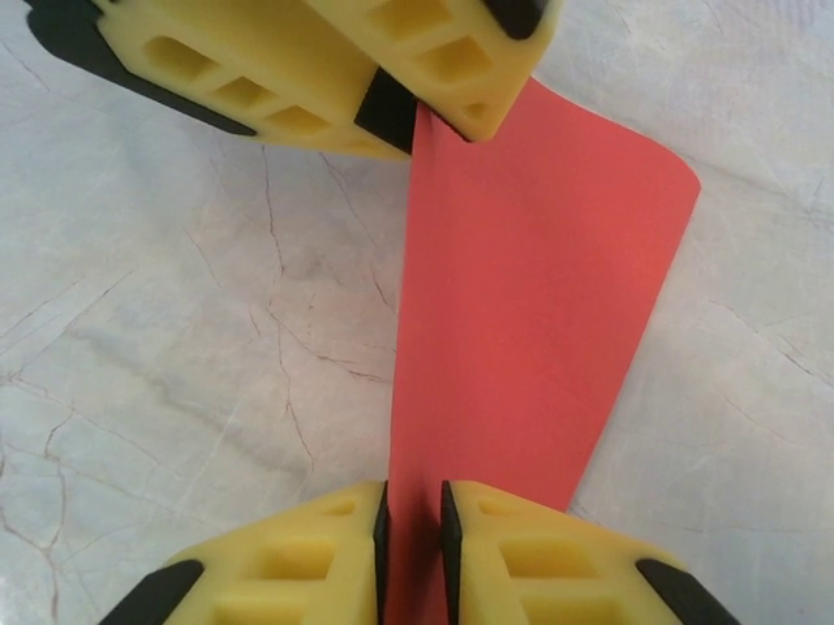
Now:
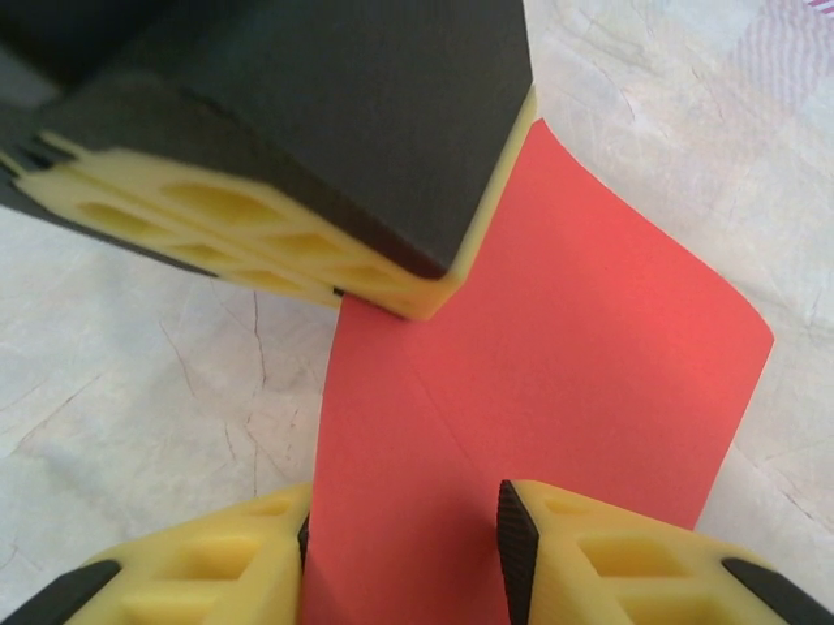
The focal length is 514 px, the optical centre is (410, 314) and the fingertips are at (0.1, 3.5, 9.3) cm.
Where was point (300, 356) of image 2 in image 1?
[315, 249]
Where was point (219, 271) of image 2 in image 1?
[255, 122]
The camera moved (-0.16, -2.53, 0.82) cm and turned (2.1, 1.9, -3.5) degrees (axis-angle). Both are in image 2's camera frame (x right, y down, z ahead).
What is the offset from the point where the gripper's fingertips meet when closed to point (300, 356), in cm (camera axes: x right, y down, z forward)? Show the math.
Match in image 1: (315, 249)
Lens distortion: small
Corrected for the turn = (315, 249) rotated by (-2.1, -1.9, 3.5) degrees = (301, 261)
Disparity in y = 261 - 356 = -95 px
Pixels from centre = 261 - 314 = -53 px
Depth = (focal length * move down - pixels from centre * move ahead) / disparity = (514 * (-2.53) - (-53) * 0.82) / (-95) = (-1300.42 - (-43.46)) / (-95) = -1256.96 / (-95) = 13.2 cm
Right of the camera = (x - centre x) * depth / focal length = (300 - 410) * 13.2 / 514 = -2.8 cm
Down from the camera = (y - centre y) * depth / focal length = (356 - 314) * 13.2 / 514 = 1.1 cm
From the fingertips = (right, down, depth) - fingertips = (-2.8, 1.1, 13.2) - (0.1, 3.5, 9.3) = (-2.9, -2.4, 3.9) cm
Between the fingers? no
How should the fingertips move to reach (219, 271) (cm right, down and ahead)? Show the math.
Match in image 1: (255, 122)
Lens distortion: small
Corrected for the turn = (255, 122) rotated by (-2.1, -1.9, 3.5) degrees = (250, 132)
Disparity in y = 132 - 271 = -139 px
Pixels from centre = 132 - 314 = -182 px
Depth = (focal length * move down - pixels from centre * move ahead) / disparity = (514 * (-2.53) - (-182) * 0.82) / (-139) = (-1300.42 - (-149.24)) / (-139) = -1151.18 / (-139) = 8.3 cm
Right of the camera = (x - centre x) * depth / focal length = (219 - 410) * 8.3 / 514 = -3.1 cm
Down from the camera = (y - centre y) * depth / focal length = (271 - 314) * 8.3 / 514 = -0.7 cm
From the fingertips = (right, down, depth) - fingertips = (-3.1, -0.7, 8.3) - (0.1, 3.5, 9.3) = (-3.2, -4.2, -1.0) cm
Between the fingers? no
